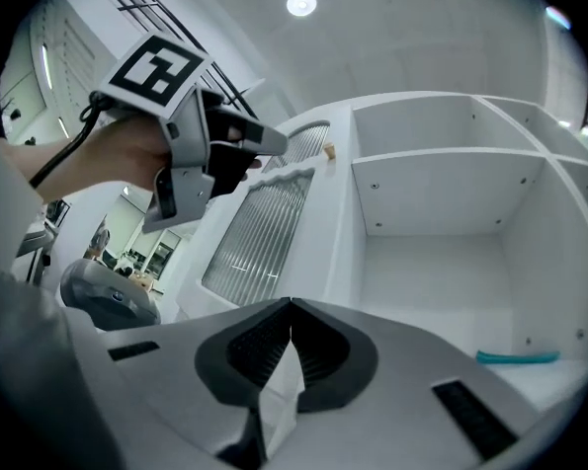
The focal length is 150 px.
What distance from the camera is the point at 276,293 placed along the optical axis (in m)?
0.162

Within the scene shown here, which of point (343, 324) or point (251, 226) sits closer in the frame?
point (343, 324)

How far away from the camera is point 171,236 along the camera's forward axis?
5.094 meters

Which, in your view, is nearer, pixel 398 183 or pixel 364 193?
pixel 398 183

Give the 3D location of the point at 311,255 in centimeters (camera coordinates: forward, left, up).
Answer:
(16.7, -2.0, -2.3)

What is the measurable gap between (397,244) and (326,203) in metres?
0.285

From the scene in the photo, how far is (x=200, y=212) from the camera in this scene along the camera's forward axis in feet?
0.412

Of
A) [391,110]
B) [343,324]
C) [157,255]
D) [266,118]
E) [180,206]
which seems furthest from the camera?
[157,255]

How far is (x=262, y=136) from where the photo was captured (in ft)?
0.438

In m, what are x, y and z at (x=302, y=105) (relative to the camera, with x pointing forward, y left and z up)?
(3.070, -0.247, 3.328)

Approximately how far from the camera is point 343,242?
0.580 ft

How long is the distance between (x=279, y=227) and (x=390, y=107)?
1.643ft

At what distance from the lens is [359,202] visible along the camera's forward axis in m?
0.283

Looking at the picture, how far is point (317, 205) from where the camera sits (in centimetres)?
20.2

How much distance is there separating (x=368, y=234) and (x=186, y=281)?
18.16 inches

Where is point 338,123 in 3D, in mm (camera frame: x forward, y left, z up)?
(317, -115, 282)

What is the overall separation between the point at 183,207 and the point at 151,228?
3.6cm

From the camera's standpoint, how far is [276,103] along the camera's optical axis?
2919 millimetres

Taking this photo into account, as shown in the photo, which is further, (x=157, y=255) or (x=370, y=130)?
(x=157, y=255)

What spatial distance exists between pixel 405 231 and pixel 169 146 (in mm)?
460

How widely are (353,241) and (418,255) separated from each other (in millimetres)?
236

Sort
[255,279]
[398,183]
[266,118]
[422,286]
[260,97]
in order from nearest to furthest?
[255,279]
[398,183]
[422,286]
[260,97]
[266,118]

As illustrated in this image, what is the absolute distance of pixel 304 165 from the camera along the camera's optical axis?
0.893 feet
